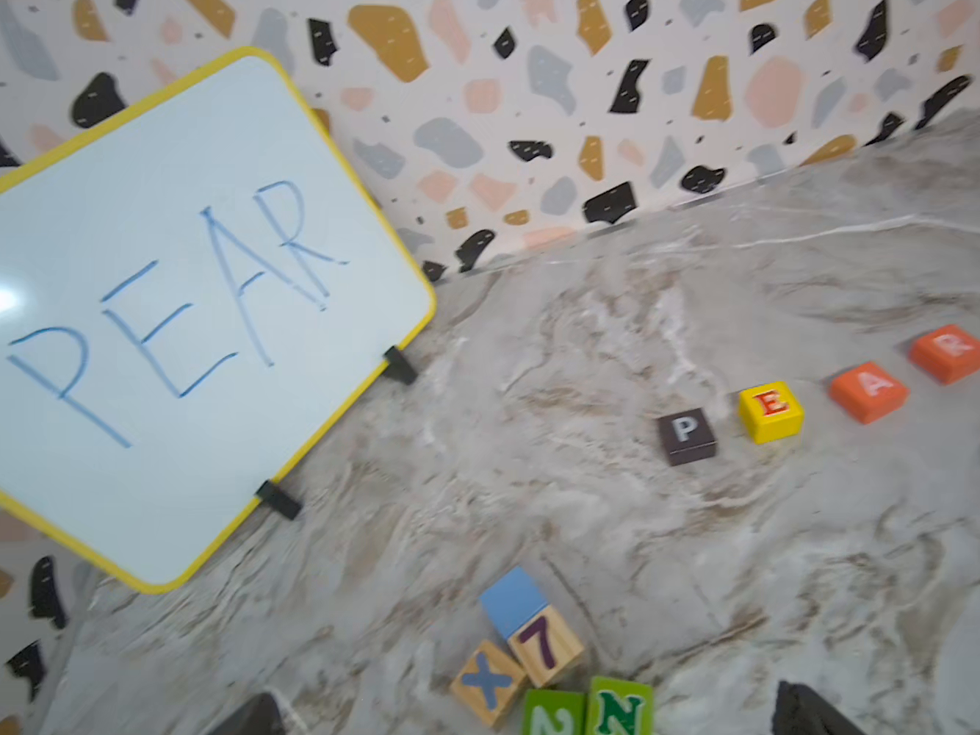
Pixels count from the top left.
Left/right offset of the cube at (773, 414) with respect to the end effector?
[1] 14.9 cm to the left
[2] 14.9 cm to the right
[2] 14.9 cm to the right
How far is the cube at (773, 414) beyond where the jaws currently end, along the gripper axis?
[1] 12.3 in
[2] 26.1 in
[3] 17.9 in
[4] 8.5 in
[4] 8.5 in
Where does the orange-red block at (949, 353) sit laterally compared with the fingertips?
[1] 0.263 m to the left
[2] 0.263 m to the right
[2] 0.263 m to the right
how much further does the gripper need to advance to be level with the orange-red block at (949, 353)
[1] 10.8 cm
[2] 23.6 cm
[2] 23.6 cm
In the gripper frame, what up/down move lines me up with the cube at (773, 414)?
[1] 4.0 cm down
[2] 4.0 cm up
[1] 4.0 cm down
